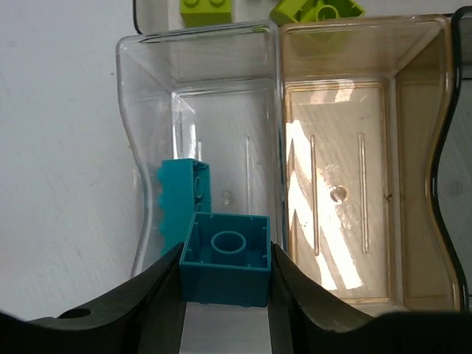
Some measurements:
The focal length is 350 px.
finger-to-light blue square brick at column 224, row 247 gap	0.6cm
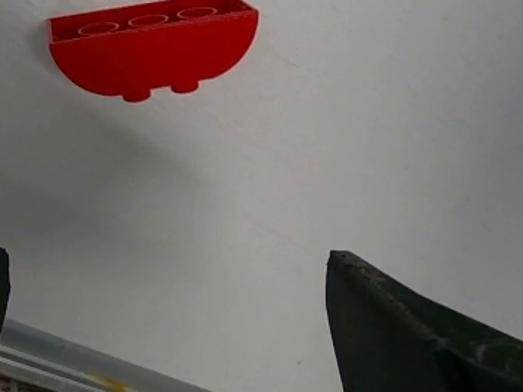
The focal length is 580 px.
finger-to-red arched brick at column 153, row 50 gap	6.6cm
